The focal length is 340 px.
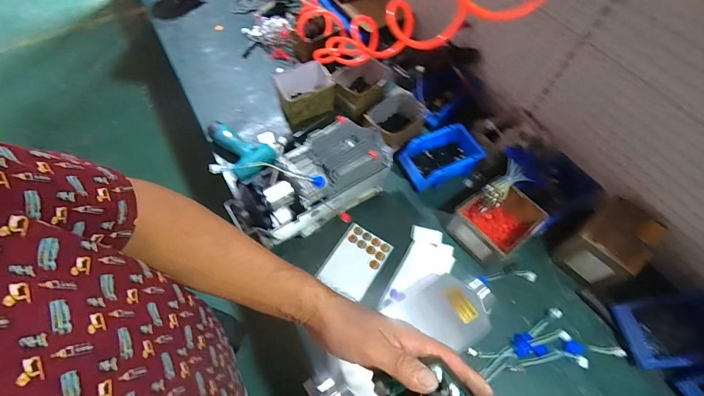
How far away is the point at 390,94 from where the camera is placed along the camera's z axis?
3.175 feet

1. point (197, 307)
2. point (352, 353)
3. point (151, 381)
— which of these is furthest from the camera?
point (197, 307)

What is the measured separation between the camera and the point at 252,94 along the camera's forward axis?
1029 mm

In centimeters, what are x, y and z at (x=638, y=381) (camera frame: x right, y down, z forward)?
(54.8, 35.2, 68.6)

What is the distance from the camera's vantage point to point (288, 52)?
3.622 ft

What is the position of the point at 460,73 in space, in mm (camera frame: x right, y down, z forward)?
(311, -359, 995)

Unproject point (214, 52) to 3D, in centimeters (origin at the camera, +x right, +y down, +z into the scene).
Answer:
(-45.5, -47.8, 109.6)

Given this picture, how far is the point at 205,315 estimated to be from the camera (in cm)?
36.7

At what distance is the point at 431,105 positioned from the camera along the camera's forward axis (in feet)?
3.337

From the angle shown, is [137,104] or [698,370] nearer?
[698,370]

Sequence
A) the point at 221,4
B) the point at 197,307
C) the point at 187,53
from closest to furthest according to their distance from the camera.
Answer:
the point at 197,307 → the point at 187,53 → the point at 221,4

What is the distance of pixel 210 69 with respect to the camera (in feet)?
3.409

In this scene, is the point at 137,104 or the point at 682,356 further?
the point at 137,104

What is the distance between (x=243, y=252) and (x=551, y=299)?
2.268ft

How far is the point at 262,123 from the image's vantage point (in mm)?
952

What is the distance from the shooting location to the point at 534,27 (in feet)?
2.547

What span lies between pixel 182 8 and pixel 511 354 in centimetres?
144.7

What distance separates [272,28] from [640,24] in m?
0.967

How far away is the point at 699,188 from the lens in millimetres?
666

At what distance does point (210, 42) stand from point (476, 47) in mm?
839

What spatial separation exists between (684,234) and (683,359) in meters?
0.230

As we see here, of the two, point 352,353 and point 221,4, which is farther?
point 221,4

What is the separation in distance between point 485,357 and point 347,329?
0.512 meters
